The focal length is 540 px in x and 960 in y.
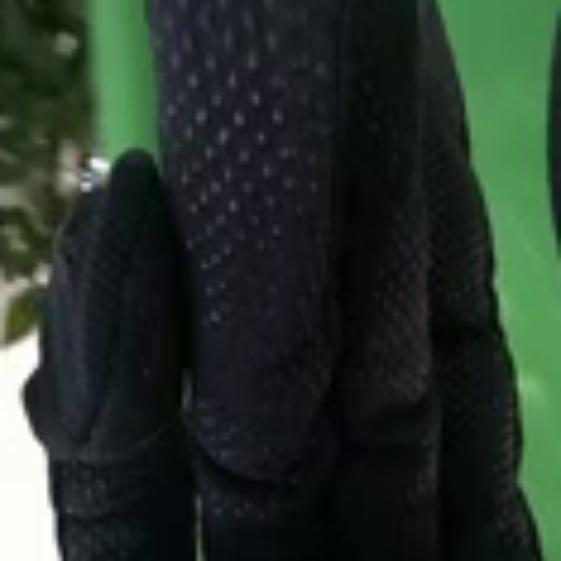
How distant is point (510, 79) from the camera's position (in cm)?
104.5

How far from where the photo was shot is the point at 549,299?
1.085 metres

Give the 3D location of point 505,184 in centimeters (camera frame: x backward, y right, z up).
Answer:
(-107.7, 45.8, 11.0)

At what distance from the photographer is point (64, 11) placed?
2774 millimetres

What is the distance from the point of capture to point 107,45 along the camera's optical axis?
1262 mm

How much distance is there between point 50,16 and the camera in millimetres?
2748

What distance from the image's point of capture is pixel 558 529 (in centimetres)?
114.4

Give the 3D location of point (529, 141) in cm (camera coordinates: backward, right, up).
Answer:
(-105.2, 49.6, 15.6)

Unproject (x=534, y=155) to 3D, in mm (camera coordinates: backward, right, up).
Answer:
(-1053, 506, 140)

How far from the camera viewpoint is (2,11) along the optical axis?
8.854ft

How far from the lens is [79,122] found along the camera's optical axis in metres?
2.883

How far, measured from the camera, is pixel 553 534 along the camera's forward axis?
1148 mm
